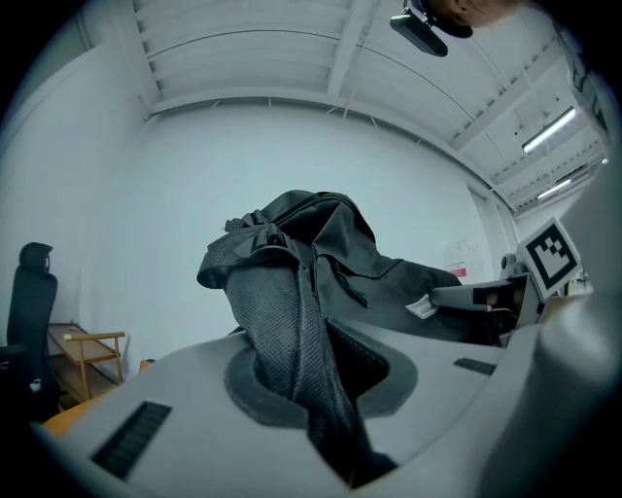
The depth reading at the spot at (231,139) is 35 inches.
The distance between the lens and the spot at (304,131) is 41 inches.
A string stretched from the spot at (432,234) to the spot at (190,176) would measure 72 inches.
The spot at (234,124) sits 37 inches from the camera.
